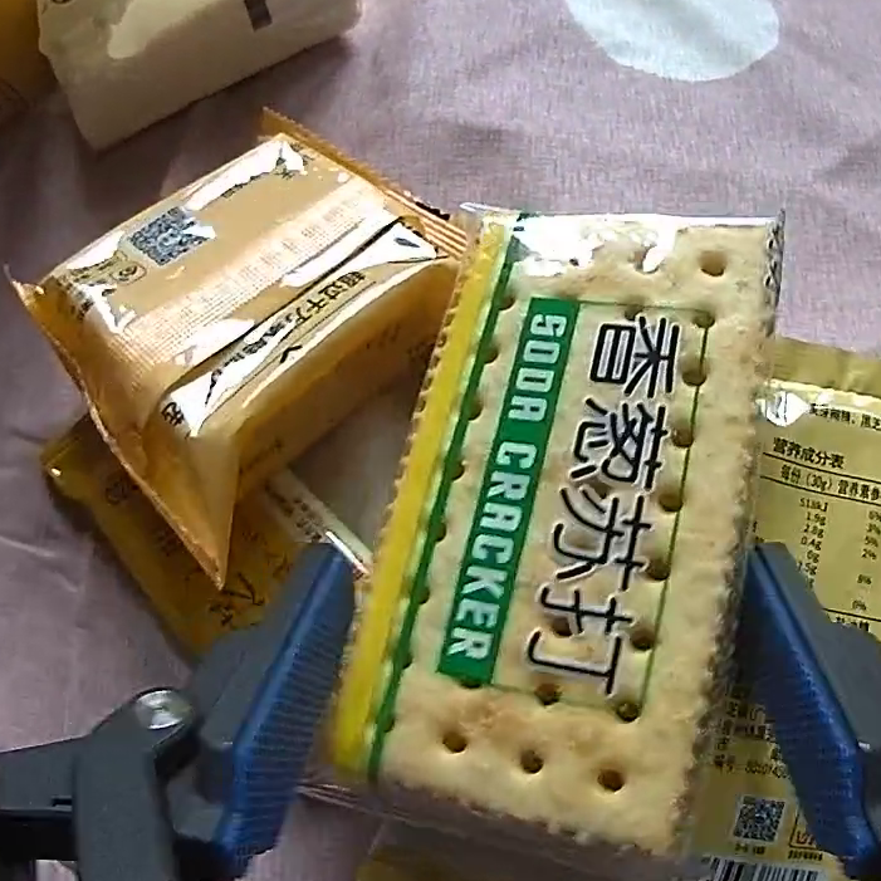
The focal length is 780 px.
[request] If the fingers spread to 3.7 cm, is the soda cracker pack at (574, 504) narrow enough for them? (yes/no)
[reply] no
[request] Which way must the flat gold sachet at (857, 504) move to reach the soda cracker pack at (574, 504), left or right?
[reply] left
